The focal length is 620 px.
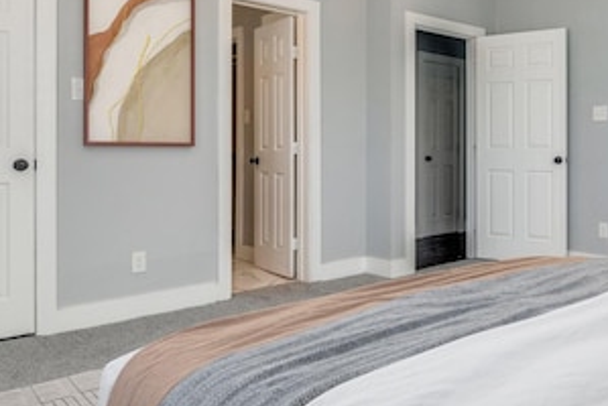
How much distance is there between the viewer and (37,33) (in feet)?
11.8

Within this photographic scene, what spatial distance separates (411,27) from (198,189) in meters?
2.13

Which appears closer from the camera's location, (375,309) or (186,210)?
(375,309)

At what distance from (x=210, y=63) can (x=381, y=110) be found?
4.61 feet

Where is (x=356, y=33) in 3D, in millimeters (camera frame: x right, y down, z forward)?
(438, -1365, 4889)

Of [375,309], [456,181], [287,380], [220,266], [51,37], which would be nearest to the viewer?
[287,380]

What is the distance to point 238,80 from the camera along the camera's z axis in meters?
5.88

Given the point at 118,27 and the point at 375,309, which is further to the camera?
the point at 118,27

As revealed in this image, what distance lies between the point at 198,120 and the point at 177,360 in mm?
2983

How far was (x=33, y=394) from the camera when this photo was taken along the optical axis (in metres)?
2.82

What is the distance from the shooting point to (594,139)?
4.61 m

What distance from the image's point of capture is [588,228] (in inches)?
186

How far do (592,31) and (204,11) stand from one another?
298 centimetres

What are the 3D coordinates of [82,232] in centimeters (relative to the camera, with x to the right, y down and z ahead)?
(-121, 16, 381)

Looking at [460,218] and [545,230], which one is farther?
[460,218]

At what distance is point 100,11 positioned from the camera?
12.4 ft

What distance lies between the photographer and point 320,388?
1.06 meters

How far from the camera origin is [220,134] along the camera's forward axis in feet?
13.9

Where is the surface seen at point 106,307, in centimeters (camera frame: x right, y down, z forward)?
(-110, 60, 389)

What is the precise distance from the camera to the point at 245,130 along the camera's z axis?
5.87 metres

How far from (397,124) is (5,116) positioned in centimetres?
260

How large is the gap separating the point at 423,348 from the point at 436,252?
188 inches

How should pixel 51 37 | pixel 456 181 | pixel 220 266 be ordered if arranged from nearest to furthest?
1. pixel 51 37
2. pixel 220 266
3. pixel 456 181
